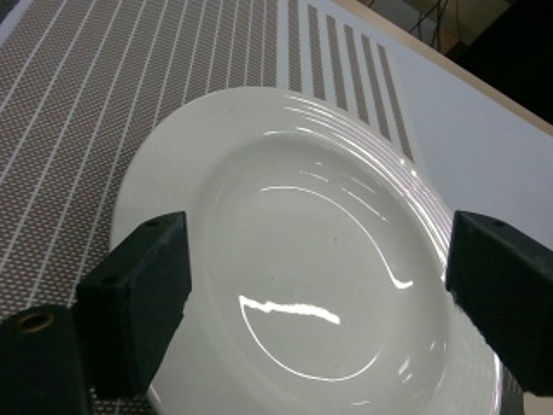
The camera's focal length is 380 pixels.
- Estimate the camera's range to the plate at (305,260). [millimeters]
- Around 204 mm.
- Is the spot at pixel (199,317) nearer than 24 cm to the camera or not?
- Yes.
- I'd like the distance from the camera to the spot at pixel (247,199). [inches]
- Depth: 7.8 in.
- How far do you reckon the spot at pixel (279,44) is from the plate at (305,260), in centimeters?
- About 19.7 cm apart.
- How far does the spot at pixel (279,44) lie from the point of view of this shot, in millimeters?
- Maybe 311 mm.
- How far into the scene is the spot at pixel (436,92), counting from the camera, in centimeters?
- The spot at pixel (436,92) sits about 42.9 cm away.
